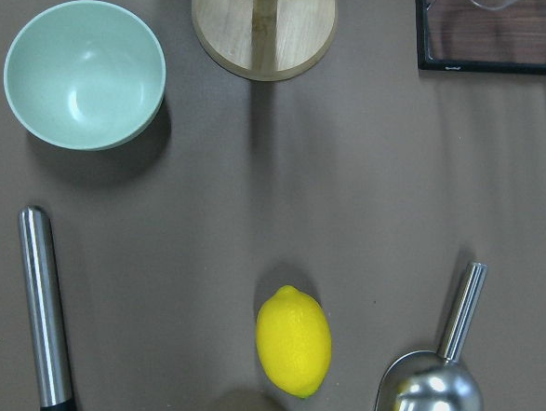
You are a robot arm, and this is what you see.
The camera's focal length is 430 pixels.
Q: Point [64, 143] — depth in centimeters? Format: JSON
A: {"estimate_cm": 36.0}
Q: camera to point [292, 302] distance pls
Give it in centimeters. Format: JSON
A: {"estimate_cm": 36.0}
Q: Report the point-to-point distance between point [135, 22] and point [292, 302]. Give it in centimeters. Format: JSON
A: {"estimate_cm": 28.0}
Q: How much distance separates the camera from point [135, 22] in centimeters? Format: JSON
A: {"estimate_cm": 38.2}
